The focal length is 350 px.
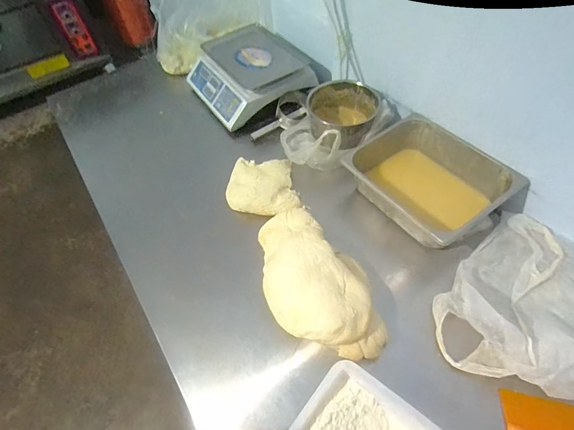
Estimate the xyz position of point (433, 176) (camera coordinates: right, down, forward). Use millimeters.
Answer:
(383, -101, 912)

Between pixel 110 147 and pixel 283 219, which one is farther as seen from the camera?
pixel 110 147

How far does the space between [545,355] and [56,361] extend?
1743 millimetres

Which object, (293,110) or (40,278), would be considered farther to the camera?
(40,278)

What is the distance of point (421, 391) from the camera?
2.083ft

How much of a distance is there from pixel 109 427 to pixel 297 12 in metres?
1.683

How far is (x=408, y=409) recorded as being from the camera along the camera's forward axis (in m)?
0.545

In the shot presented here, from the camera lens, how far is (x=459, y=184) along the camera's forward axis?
0.877 metres

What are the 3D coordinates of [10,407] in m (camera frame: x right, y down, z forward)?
(-1.116, 0.780, 1.412)

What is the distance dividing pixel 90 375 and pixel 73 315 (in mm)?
311

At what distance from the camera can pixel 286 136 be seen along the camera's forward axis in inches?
39.39

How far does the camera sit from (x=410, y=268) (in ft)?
2.745

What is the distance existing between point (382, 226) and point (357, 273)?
19.6cm

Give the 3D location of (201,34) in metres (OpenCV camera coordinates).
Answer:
(-0.319, -0.677, 1.311)

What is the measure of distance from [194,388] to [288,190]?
49.3 cm

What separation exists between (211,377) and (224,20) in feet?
4.260

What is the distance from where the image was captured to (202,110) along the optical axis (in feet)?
3.932

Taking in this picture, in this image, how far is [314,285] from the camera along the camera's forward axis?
67.5 cm

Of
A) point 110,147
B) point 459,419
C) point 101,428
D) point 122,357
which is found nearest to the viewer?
point 459,419

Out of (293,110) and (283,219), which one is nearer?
(283,219)

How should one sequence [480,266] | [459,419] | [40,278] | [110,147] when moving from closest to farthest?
[459,419] < [480,266] < [110,147] < [40,278]

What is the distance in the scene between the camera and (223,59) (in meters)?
1.151

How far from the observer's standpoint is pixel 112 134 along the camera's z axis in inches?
44.27
